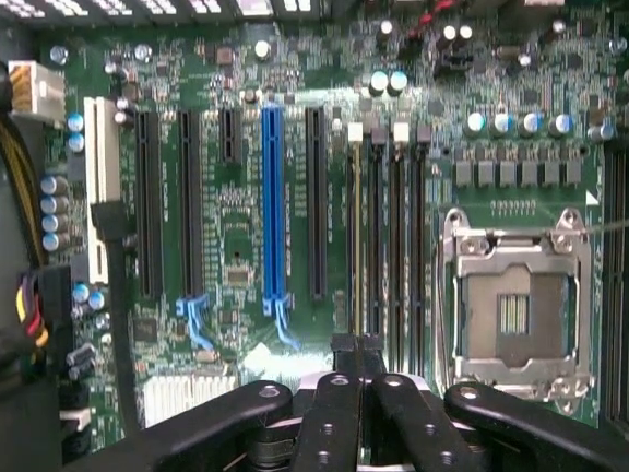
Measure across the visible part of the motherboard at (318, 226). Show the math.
Physical size ~ 27.2 cm
Opposite edges: (45, 239), (602, 214)
Apparent size = sqrt((602 - 45)**2 + (239 - 214)**2) = 558 px
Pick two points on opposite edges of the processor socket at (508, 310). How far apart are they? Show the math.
Physical size ~ 6.8 cm
Opposite edges: (453, 312), (591, 308)
Apparent size = sqrt((591 - 453)**2 + (312 - 308)**2) = 138 px
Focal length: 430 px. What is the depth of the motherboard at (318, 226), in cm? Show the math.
Distance from the camera = focal length * physical size / apparent size = 430 * 27.2 / 558 = 21.0 cm
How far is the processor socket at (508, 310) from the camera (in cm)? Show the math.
Distance from the camera = focal length * physical size / apparent size = 430 * 6.8 / 138 = 21.2 cm
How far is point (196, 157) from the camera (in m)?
0.21
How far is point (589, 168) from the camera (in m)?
0.21
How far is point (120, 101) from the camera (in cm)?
19.9
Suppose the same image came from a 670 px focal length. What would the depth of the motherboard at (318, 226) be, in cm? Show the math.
Distance from the camera = focal length * physical size / apparent size = 670 * 27.2 / 558 = 32.7 cm
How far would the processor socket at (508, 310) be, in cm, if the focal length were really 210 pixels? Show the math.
Distance from the camera = focal length * physical size / apparent size = 210 * 6.8 / 138 = 10.3 cm
